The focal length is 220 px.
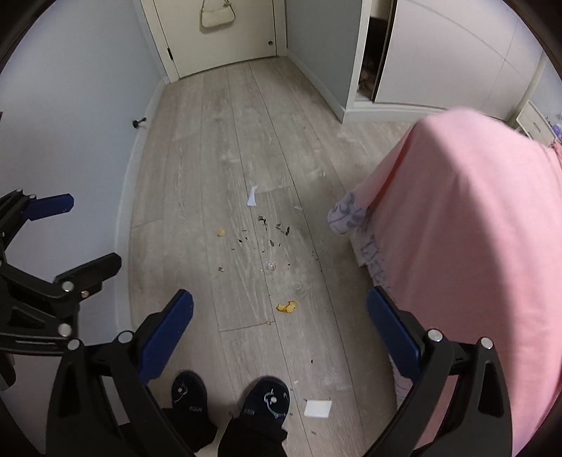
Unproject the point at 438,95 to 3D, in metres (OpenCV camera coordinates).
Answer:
(0.850, -0.730, 0.735)

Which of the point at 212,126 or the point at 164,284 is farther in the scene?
the point at 212,126

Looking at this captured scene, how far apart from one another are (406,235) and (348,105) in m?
0.737

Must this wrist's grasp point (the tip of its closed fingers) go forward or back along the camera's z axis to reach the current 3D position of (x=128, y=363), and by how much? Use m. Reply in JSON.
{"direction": "back", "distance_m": 0.078}

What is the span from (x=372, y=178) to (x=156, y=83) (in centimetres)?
157.2

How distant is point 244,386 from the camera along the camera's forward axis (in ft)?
1.615

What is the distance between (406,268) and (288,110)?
90.3 cm

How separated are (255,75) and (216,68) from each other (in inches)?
16.10

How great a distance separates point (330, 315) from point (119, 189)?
2.954 feet

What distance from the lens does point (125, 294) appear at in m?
0.591

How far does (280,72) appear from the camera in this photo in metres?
1.124

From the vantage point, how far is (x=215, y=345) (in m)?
0.544

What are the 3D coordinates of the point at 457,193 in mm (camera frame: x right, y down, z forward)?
(226, -49, 200)

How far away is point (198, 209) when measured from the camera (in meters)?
0.724

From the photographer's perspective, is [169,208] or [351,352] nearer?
[351,352]

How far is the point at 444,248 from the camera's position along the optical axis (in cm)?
24.4

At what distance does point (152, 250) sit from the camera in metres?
0.672

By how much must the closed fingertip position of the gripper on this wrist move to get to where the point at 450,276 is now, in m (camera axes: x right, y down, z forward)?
(0.248, 0.028, 0.106)

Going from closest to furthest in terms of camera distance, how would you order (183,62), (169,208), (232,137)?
(169,208) < (232,137) < (183,62)

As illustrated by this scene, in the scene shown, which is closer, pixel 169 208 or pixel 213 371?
pixel 213 371

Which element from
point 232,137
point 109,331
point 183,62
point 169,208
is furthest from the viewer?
point 183,62

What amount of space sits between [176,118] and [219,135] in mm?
372

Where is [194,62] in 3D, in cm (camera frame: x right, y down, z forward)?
(-63.5, -126.9, 114.5)

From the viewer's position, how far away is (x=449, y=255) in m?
0.234

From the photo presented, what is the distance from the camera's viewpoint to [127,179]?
2.439 ft

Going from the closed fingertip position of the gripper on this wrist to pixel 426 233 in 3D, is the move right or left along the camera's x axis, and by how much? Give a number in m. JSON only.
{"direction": "right", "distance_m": 0.228}

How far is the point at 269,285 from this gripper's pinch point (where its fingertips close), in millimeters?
495
